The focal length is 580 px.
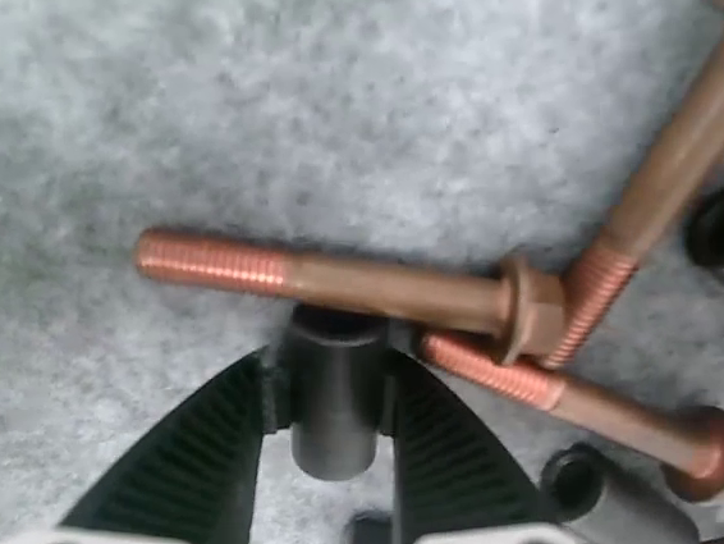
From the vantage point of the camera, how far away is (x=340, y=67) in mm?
93

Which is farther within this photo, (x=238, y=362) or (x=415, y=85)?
(x=238, y=362)

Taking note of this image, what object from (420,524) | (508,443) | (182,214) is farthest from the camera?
(508,443)

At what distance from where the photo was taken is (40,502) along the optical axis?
143mm

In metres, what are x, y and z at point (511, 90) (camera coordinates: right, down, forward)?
(0.024, -0.030, 0.094)

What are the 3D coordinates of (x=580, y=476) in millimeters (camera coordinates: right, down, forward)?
(51, 48, 136)

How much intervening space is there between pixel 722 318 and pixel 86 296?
126mm

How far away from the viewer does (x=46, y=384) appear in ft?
0.411

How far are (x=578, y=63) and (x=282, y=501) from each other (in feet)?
0.379

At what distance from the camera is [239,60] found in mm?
92

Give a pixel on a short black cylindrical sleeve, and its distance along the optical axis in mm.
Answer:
(338,426), 110 mm

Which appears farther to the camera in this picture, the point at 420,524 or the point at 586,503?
the point at 586,503

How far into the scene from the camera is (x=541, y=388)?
11.7cm

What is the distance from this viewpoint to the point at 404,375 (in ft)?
0.378

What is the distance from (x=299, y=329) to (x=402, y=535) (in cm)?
4.0

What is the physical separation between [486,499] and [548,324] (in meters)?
0.039

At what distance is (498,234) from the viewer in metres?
0.107

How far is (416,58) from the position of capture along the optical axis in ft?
0.302
